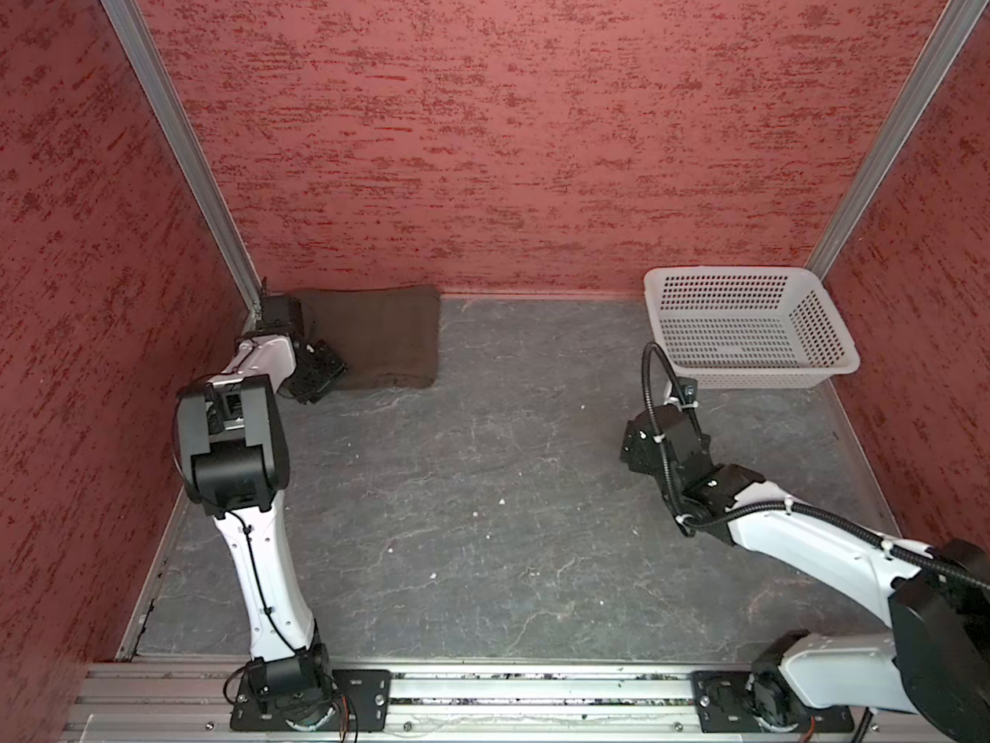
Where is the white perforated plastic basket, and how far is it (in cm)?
(767, 327), 117.9 cm
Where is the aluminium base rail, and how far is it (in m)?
(442, 711), 0.749 m
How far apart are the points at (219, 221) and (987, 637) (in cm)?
122.3
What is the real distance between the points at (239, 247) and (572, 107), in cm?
71.6
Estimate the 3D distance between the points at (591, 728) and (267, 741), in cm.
41.7
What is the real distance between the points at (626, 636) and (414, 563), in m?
0.329
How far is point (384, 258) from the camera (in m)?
1.199
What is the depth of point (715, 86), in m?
0.911
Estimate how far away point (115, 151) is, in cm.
82.6
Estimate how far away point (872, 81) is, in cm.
91.5
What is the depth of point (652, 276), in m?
1.140
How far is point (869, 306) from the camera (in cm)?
105.2
